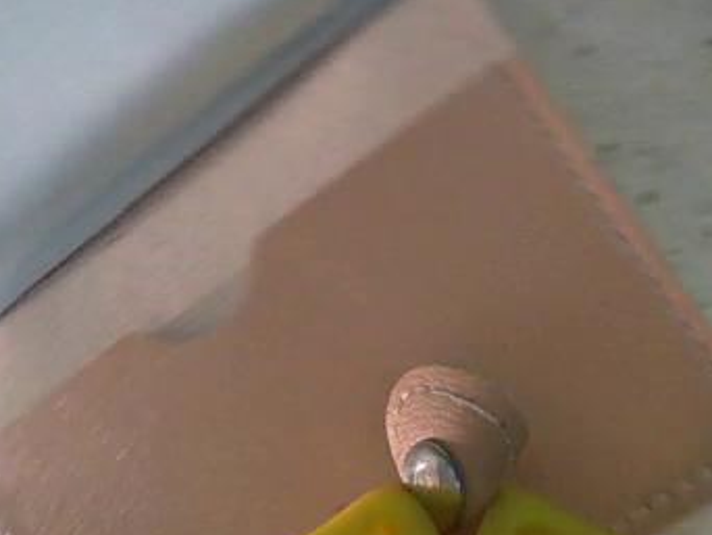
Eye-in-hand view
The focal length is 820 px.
Work out how far the surface at x=544, y=40 is from the camera's viewpoint. I need it in inches. Answer in JSON.

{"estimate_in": 4.2}

What's the distance between the surface at x=19, y=84 and the surface at x=544, y=40 (inches)? Answer in JSON.

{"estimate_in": 2.9}

Roughly how far is the surface at x=80, y=48 from the surface at x=548, y=246 in the actual scene (inches)? Answer in JSON.

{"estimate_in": 2.8}

What is the distance between the camera and the surface at x=548, y=121 (inches)? Answer in JSON.

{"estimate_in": 4.2}

How far from the camera would you say the surface at x=80, y=48 is (inches)? Answer in JSON.

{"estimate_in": 4.6}

What's the distance from my viewpoint to the surface at x=32, y=175 (inches)? Answer in JSON.

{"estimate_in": 4.8}

